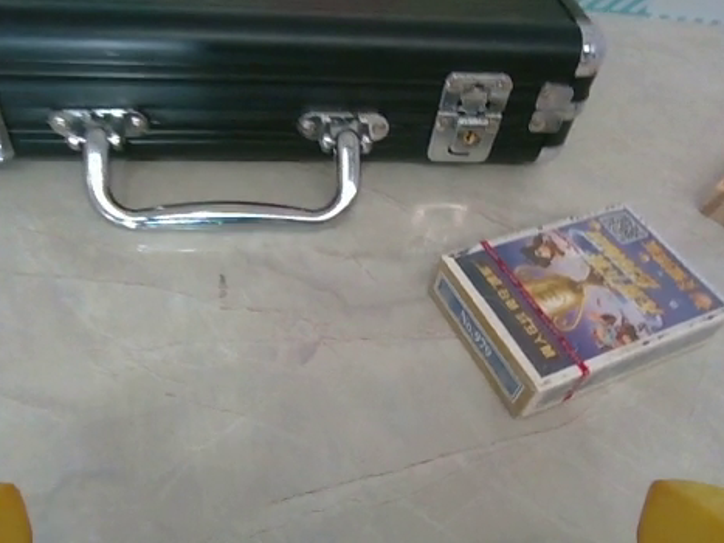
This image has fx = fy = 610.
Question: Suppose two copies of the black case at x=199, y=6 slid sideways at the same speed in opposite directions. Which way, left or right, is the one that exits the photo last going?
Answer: right

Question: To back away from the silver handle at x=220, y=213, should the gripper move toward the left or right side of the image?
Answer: right

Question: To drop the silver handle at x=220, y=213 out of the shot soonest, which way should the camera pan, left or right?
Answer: right

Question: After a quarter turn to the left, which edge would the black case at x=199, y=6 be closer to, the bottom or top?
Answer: bottom

